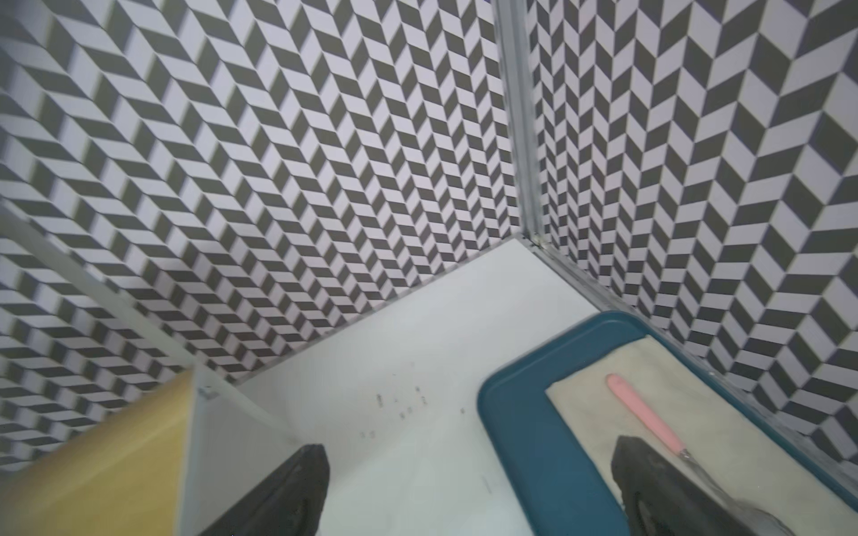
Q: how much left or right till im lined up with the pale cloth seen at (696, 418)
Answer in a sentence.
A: Measured left/right from the fingertips, the pale cloth seen at (696, 418) sits 23 cm to the right.
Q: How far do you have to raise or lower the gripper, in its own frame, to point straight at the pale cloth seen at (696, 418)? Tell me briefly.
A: Move the gripper 14 cm down.
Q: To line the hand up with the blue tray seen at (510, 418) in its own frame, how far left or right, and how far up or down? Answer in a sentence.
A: The gripper should go 7 cm to the right and 19 cm down.
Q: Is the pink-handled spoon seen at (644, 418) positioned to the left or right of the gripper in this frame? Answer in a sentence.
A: The pink-handled spoon seen at (644, 418) is positioned to the gripper's right.
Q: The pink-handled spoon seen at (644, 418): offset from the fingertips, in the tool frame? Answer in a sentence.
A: It's 19 cm to the right, 15 cm down and 14 cm forward in the gripper's frame.
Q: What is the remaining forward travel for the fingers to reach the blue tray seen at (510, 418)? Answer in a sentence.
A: In the gripper's forward direction, the gap from the tips to the blue tray seen at (510, 418) measures 17 cm.
